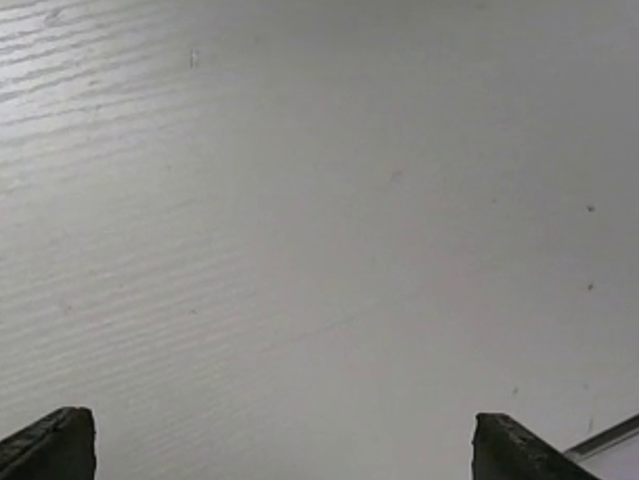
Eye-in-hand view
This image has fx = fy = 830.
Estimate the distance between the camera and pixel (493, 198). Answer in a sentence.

I'd say 13.8 inches.

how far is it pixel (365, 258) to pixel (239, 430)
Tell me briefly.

Approximately 3.3 inches.

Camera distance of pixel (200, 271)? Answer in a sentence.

I'd estimate 11.8 inches.

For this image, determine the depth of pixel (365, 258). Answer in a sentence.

It's roughly 12.9 inches from the lens.

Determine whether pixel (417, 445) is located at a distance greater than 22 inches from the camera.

No

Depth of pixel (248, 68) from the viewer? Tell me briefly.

Roughly 12.2 inches.

